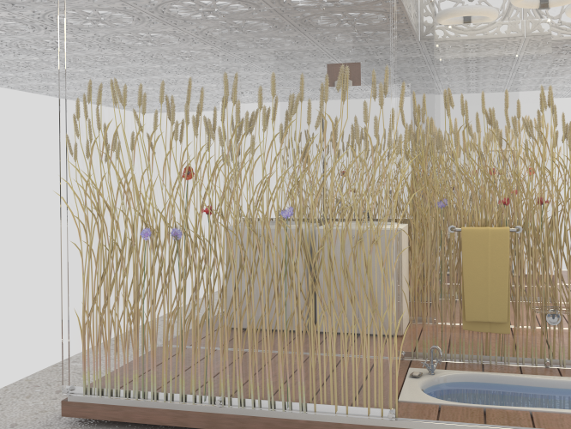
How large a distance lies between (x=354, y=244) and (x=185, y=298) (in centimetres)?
93

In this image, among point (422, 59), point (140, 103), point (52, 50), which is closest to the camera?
point (140, 103)

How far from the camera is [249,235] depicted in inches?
152

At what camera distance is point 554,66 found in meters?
4.65

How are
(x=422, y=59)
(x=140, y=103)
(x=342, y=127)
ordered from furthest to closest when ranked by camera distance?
(x=422, y=59) → (x=140, y=103) → (x=342, y=127)

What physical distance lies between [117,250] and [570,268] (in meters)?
2.70

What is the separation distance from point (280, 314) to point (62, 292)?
1235 millimetres

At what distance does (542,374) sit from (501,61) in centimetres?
190

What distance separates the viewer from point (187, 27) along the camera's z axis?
3.89 metres

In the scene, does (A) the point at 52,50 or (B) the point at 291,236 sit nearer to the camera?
(B) the point at 291,236

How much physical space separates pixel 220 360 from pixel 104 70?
165 centimetres

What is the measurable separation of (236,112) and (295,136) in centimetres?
33

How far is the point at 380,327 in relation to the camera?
3730mm

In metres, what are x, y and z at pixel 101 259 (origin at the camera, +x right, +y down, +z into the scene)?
(-0.99, 0.24, 4.07)

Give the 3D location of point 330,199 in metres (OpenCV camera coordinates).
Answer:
(0.22, -0.07, 3.76)

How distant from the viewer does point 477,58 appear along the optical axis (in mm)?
4757

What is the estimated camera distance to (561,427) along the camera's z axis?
12.0ft

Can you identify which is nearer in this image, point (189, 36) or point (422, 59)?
point (189, 36)

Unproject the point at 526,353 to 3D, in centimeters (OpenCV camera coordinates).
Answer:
(148, 85, 478)

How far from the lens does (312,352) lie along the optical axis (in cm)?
382

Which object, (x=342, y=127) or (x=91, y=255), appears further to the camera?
(x=91, y=255)

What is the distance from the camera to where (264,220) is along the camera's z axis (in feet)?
12.6

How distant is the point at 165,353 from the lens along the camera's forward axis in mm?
4007
